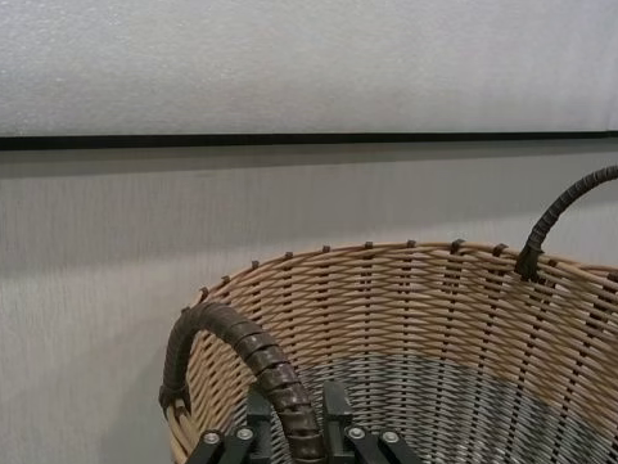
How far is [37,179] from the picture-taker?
41.5 cm

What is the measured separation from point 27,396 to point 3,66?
30.7cm

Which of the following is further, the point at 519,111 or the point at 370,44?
the point at 519,111

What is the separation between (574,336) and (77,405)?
46.6 centimetres

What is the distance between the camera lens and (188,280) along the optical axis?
1.724 feet

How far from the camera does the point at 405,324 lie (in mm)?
493

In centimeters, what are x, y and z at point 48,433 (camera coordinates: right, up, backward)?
(-26.7, -20.7, -48.8)

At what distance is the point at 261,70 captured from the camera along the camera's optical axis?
1.584 ft

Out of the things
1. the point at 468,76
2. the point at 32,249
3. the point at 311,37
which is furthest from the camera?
the point at 468,76

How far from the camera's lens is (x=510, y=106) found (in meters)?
0.696

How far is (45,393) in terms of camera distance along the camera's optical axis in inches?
18.67

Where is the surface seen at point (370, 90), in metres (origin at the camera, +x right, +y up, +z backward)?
(0.066, 0.154, -0.561)

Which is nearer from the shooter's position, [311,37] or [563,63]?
[311,37]

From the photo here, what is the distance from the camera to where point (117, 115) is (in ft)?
1.378

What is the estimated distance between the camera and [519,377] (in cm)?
44.7

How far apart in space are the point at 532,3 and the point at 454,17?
0.134 m

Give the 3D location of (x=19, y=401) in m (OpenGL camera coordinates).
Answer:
(-0.281, -0.165, -0.461)

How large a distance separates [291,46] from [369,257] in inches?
8.53

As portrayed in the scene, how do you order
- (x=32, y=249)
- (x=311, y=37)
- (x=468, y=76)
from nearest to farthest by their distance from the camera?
(x=32, y=249) → (x=311, y=37) → (x=468, y=76)

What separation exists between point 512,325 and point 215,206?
0.301 metres

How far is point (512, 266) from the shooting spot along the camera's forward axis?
446mm

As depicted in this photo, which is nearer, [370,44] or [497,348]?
[497,348]

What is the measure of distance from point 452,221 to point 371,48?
0.298 meters
